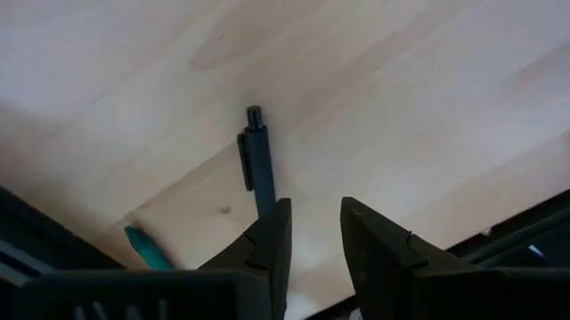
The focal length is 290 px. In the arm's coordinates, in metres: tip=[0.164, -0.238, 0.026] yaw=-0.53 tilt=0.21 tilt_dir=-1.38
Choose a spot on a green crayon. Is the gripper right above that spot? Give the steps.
Green crayon: at (147, 249)
Going straight down, the gripper lands at: (297, 165)
Gap right in the image ~ -0.081 m
Gap up in the image ~ -0.044 m
Image right, in the arm's axes = (cos(yaw), sin(yaw)) = (cos(-0.53), sin(-0.53)) = (0.863, -0.506)
Image up, in the arm's axes = (-sin(yaw), cos(yaw)) = (0.506, 0.863)
Move = gap right * image right + gap up * image up = -0.081 * (0.863, -0.506) + (-0.044) * (0.506, 0.863) = (-0.092, 0.003) m
Goal = tip + move = (0.164, -0.238) + (-0.092, 0.003) = (0.072, -0.235) m
Length of the move = sqrt((-0.092)**2 + 0.003**2) = 0.092 m
Lined up (within 0.02 m)? 0.092 >= 0.02, so no
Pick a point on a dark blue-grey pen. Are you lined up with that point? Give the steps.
Dark blue-grey pen: at (256, 160)
Going straight down, the gripper lands at: (297, 165)
Gap right in the image ~ -0.019 m
Gap up in the image ~ 0.006 m
Image right, in the arm's axes = (cos(yaw), sin(yaw)) = (cos(-0.53), sin(-0.53)) = (0.863, -0.506)
Image up, in the arm's axes = (-sin(yaw), cos(yaw)) = (0.506, 0.863)
Move = gap right * image right + gap up * image up = -0.019 * (0.863, -0.506) + 0.006 * (0.506, 0.863) = (-0.013, 0.015) m
Goal = tip + move = (0.164, -0.238) + (-0.013, 0.015) = (0.151, -0.223) m
Length of the move = sqrt((-0.013)**2 + 0.015**2) = 0.01985 m
Lined up (within 0.02 m)? 0.01985 < 0.02, so yes
